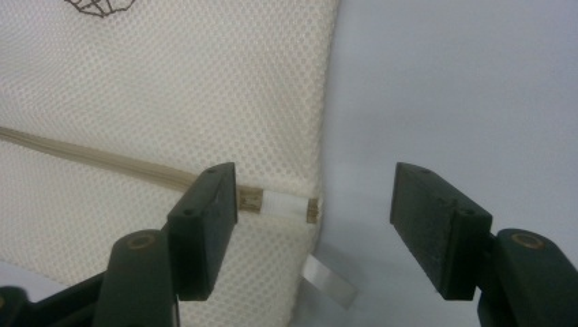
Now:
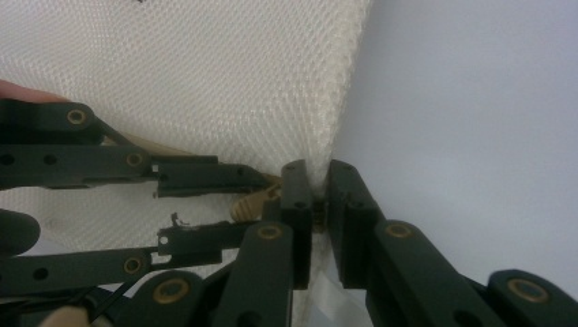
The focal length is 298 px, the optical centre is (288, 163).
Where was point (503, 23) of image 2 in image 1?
[447, 20]
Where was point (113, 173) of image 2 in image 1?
moved
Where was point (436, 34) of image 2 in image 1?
[383, 33]
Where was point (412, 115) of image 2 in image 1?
[365, 113]
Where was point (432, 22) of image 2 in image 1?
[378, 22]
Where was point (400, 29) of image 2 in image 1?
[347, 30]
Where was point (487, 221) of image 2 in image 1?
hidden
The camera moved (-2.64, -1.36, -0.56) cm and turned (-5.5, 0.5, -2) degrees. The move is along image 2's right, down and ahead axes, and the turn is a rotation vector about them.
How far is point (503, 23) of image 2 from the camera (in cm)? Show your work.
Same point in image 1: (447, 20)
Lens distortion: small
Without the rotation = (447, 20) rotated by (5.5, -0.5, 2) degrees = (457, -10)
Disparity in x = 457 - 503 = -46 px
Pixels from centre = 457 - 288 = 169 px
Depth = (focal length * move right - pixels from centre * move ahead) / disparity = (298 * (-2.64) - 169 * (-0.56)) / (-46) = (-786.72 - (-94.64)) / (-46) = -692.08 / (-46) = 15.0 cm
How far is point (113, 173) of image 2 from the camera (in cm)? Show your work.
Same point in image 1: it moved, so can't triangulate
Depth: about 12.5 cm
